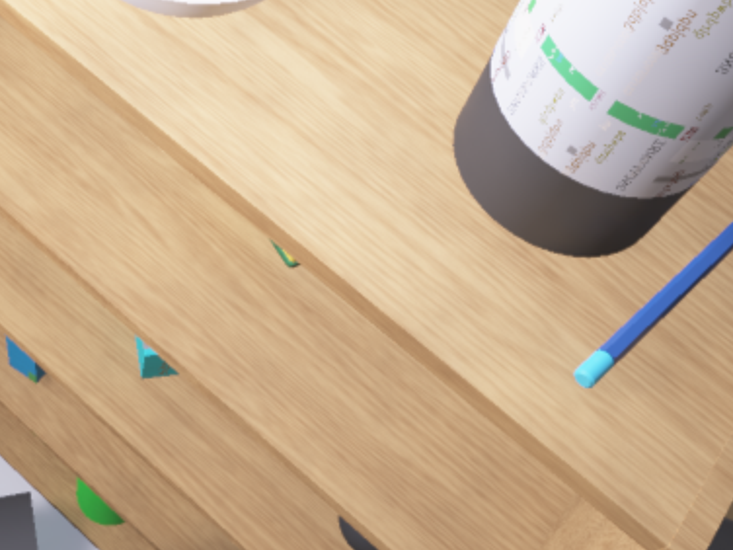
Is the pencil at [671, 295] in excess of 160 millimeters from the lens?
Answer:
yes
depth check: pixel [519, 350] beyond pixel [466, 86]?
Answer:
no
Work out how much farther pixel [82, 496] lies from the camera than pixel [244, 488] does. Tell me briefly.
Answer:
Looks like 226 millimeters.
When you look at this picture and think about how far things are from the camera, which would you say is nearer, pixel [108, 529] or pixel [607, 383]? Answer in a sentence.
Answer:
Pretty sure it's pixel [607, 383].
the depth at pixel [330, 184]? Answer in a sentence.
Answer:
It's roughly 342 millimeters from the lens.
Between pixel [244, 488] and the pencil at [671, 295], how far is it? Tell me briefly.
Answer:
Close to 339 millimeters.
How far is pixel [82, 496] away from pixel [607, 383]? Tell me briefly.
Answer:
Close to 619 millimeters.
